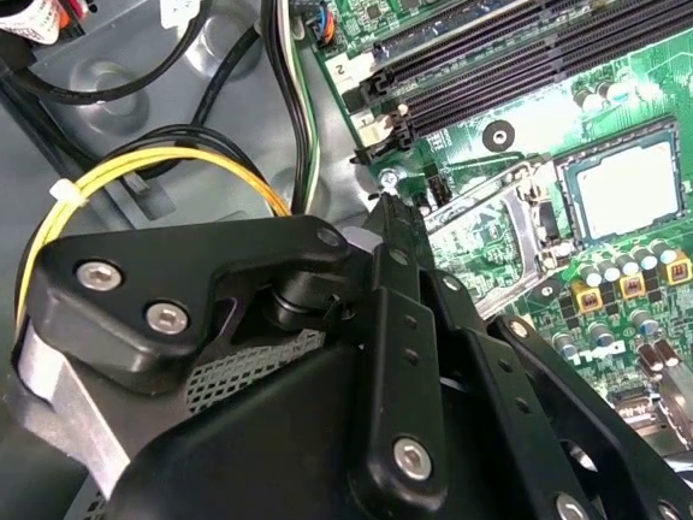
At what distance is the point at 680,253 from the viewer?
192 mm

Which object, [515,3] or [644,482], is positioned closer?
[644,482]

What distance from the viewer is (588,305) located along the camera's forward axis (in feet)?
0.667

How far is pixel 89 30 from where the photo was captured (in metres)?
0.168

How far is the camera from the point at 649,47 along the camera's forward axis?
155mm

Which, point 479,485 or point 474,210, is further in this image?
point 474,210

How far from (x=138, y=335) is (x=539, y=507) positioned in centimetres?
6.1

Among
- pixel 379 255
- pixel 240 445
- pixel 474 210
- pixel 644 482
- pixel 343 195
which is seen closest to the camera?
pixel 240 445

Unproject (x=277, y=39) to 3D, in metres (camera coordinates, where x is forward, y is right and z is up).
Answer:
(0.156, -0.023, 0.073)

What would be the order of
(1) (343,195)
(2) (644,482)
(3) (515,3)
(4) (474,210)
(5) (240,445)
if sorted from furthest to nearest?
(1) (343,195) → (4) (474,210) → (3) (515,3) → (2) (644,482) → (5) (240,445)

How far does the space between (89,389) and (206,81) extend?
0.470 feet

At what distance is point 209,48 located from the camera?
17.5 cm

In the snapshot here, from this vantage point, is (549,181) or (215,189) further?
(215,189)

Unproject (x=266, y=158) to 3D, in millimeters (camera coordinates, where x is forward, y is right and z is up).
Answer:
(194, -32, 41)

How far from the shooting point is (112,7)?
0.163 metres

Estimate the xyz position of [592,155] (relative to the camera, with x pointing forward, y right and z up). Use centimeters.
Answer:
(17.2, 9.1, 3.9)

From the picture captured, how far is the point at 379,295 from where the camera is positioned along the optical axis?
3.97 inches

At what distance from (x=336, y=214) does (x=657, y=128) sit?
0.126 meters

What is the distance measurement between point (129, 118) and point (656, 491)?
0.204 m

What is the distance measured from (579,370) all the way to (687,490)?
0.157 meters

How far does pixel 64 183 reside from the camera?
117mm

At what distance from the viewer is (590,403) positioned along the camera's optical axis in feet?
0.334

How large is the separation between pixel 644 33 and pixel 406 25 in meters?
0.077
